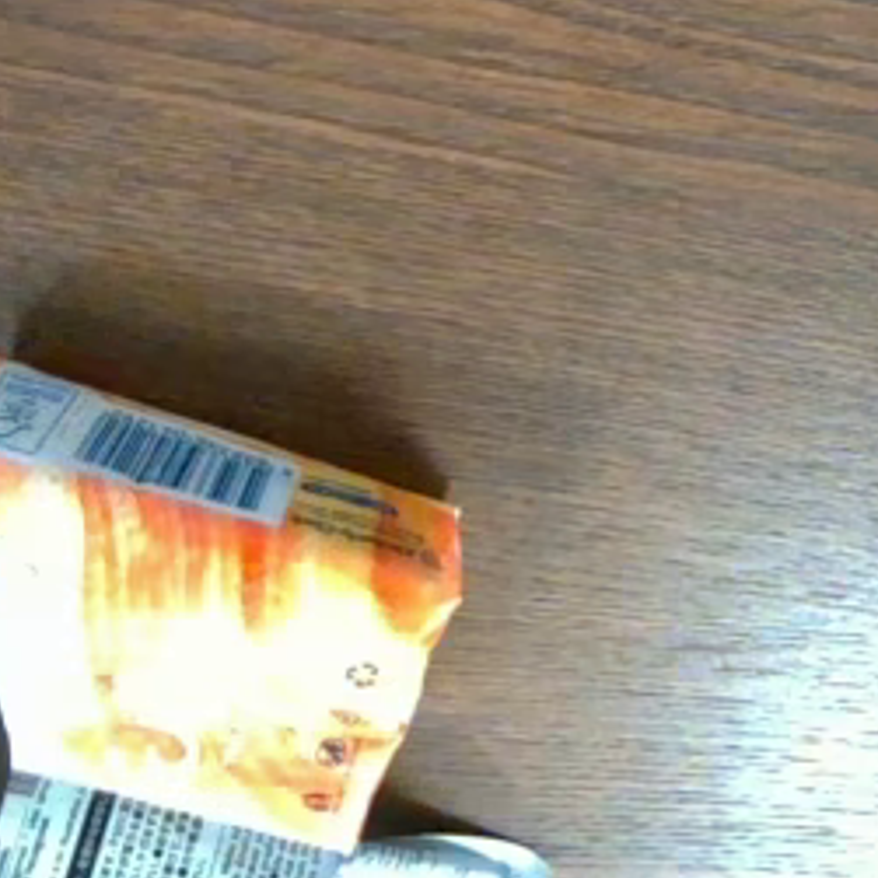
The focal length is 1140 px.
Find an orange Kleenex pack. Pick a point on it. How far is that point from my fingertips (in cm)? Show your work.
Where the fingertips would meet: at (561, 700), depth ≈ 9.5 cm
Orange Kleenex pack: at (197, 589), depth ≈ 15.4 cm
Ahead = object depth − fingertip depth = 15.4 − 9.5 = 5.9 cm
Right of the fingertips ≈ -5.0 cm
Down from the fingertips ≈ 0.6 cm
Distance = √(ahead² + right² + down²) = √(5.9² + (-5.0)² + 0.6²) = 7.8 cm
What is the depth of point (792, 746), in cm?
20.6
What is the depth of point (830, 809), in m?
0.21
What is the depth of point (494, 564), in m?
0.19
